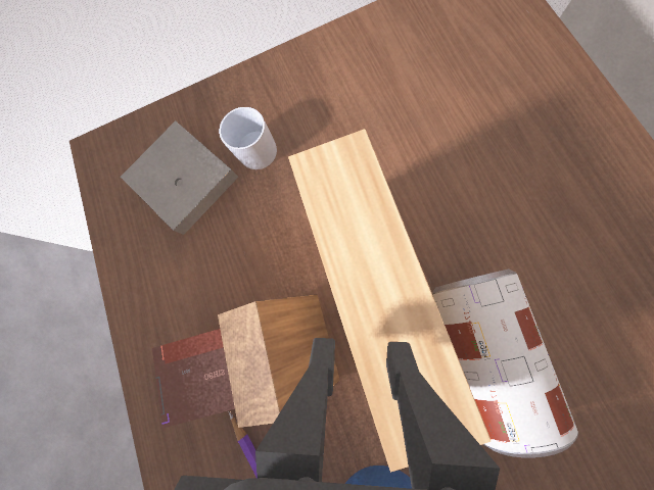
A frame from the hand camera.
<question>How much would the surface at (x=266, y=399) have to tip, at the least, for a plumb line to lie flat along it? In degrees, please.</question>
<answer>68</answer>
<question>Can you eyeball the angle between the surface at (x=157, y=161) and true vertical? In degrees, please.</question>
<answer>90</answer>
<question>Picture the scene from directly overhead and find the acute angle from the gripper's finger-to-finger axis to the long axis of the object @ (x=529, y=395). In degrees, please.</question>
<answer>74</answer>
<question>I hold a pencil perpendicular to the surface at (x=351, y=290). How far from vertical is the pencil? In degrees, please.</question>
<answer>0</answer>
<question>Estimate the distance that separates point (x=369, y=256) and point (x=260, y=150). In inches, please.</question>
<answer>7</answer>
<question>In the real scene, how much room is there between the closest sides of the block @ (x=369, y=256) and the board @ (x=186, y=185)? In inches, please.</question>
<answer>4</answer>
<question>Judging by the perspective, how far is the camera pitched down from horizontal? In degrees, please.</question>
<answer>76</answer>
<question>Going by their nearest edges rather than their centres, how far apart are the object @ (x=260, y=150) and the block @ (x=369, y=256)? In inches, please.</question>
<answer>3</answer>
